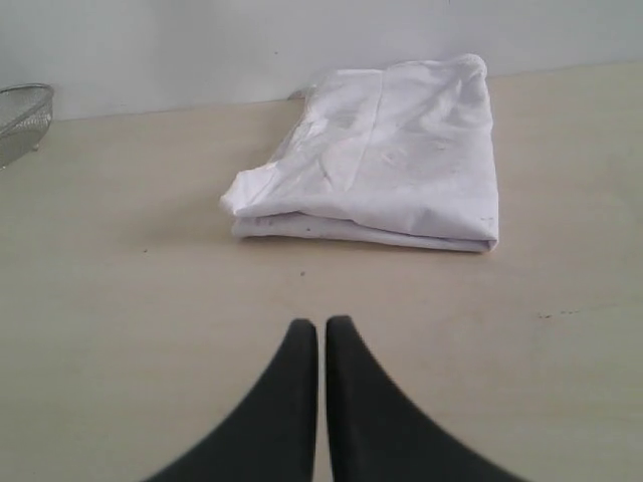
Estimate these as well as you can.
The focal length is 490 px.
Between the spot at pixel 356,376 and the spot at pixel 109,187, the lens is nearest to the spot at pixel 356,376.
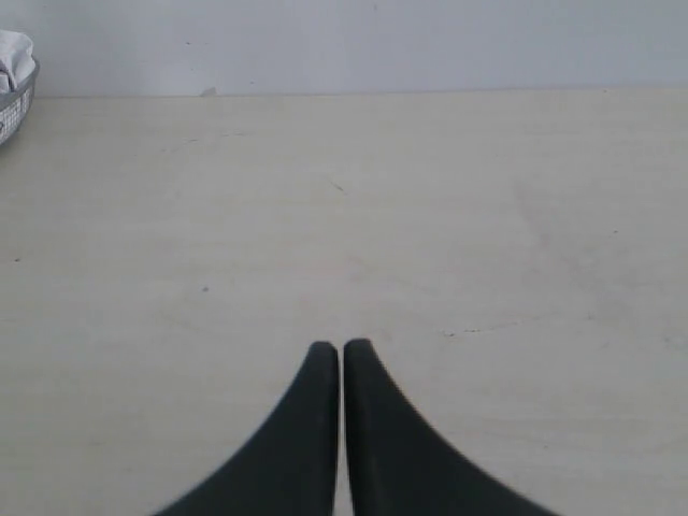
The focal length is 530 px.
Between the spot at pixel 137,260 and the spot at pixel 122,444, the lens is nearest to the spot at pixel 122,444.
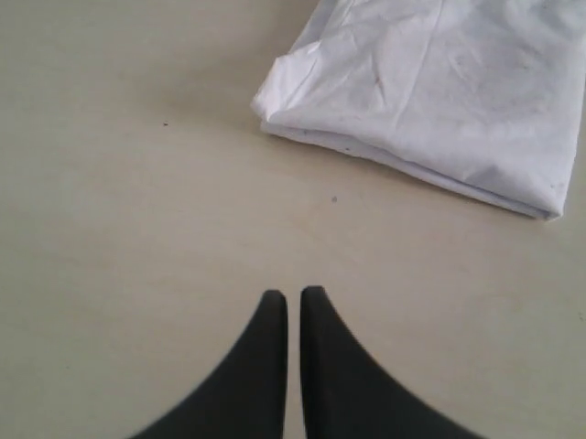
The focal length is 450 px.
Between the spot at pixel 56,200 and the spot at pixel 471,303, the lens is nearest to the spot at pixel 471,303.
